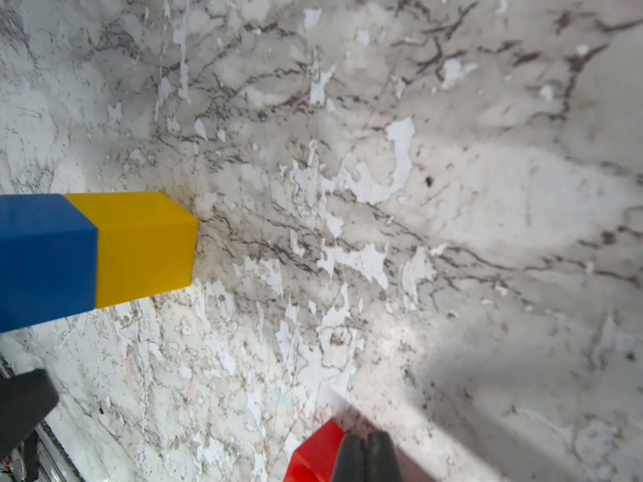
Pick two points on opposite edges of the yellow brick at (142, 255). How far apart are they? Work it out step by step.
True size ≈ 4.1 cm
Edges: (127, 193), (152, 294)
Size in the image = sqrt((152 - 127)^2 + (294 - 193)^2) = 104 px
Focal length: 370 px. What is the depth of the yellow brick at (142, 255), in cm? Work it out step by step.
Distance = focal length * true size / size in the image = 370 * 4.1 / 104 = 14.6 cm
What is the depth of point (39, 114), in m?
0.241
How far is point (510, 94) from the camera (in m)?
0.085
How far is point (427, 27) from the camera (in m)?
0.094
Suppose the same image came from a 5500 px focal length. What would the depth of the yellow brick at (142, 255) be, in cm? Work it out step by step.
Distance = focal length * true size / size in the image = 5500 * 4.1 / 104 = 216.8 cm
